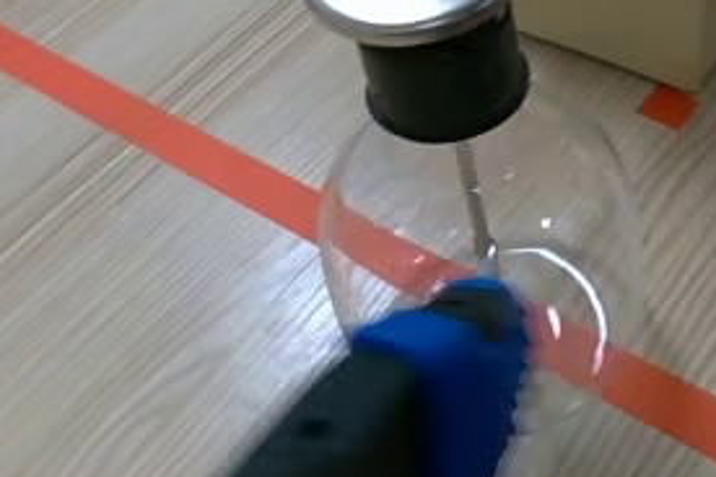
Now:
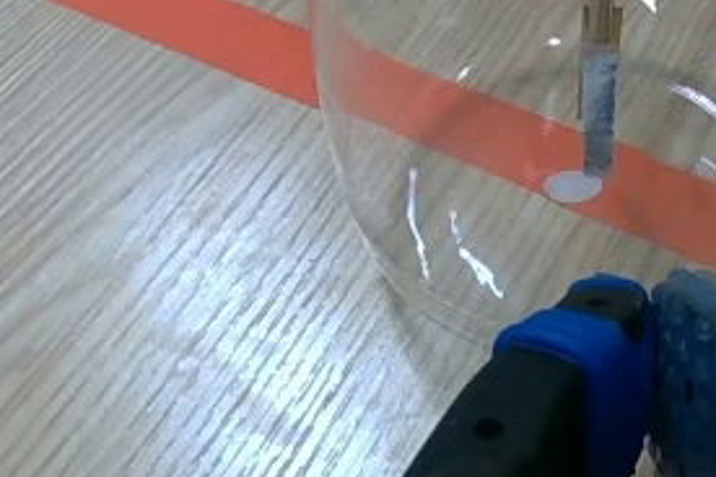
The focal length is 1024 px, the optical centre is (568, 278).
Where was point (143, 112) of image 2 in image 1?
[244, 257]
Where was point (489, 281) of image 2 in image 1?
hidden
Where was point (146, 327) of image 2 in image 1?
[232, 393]
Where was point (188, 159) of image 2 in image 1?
[266, 290]
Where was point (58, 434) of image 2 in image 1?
[178, 452]
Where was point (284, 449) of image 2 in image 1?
hidden
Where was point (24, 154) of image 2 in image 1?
[173, 280]
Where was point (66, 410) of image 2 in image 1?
[184, 439]
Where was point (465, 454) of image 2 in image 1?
on the gripper
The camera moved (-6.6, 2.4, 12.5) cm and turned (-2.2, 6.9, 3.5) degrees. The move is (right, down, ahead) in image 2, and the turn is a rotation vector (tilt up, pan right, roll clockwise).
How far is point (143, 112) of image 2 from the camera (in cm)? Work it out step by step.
Match in image 1: (244, 257)
Lens distortion: small
With the camera's turn undone = (244, 257) rotated by (2.2, -6.9, -3.5) degrees = (100, 240)
Disparity in y = 240 - 112 = 128 px
Pixels from centre = 240 - 278 = -38 px
Depth = (focal length * move down - pixels from centre * move ahead) / disparity = (1024 * 2.4 - (-38) * 12.5) / 128 = (2457.6 - (-475)) / 128 = 2932.6 / 128 = 22.9 cm
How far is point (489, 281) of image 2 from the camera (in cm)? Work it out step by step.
Match in image 1: hidden, so can't triangulate
Estimated depth: about 19.7 cm
